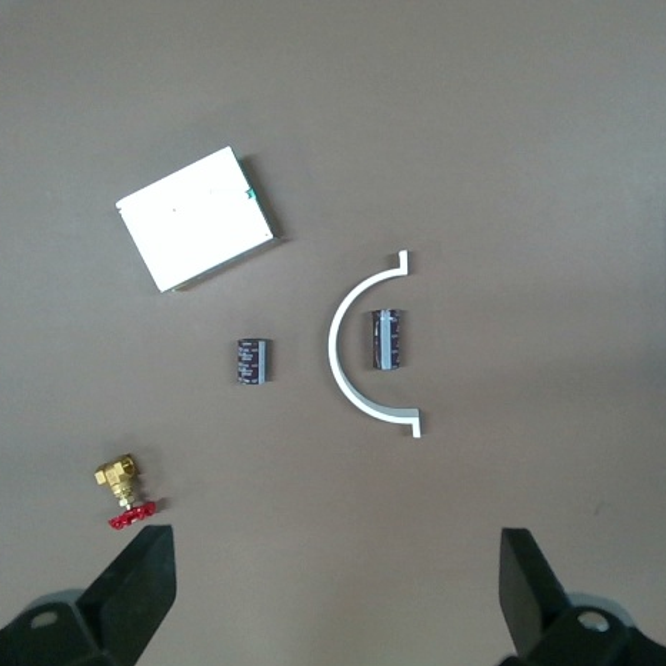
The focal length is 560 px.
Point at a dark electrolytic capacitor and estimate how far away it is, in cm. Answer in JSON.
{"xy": [385, 317], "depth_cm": 57.5}
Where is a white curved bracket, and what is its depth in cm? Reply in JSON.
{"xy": [400, 415], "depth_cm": 60.4}
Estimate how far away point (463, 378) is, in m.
0.614
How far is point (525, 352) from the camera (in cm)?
61.0
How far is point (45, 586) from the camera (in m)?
0.658
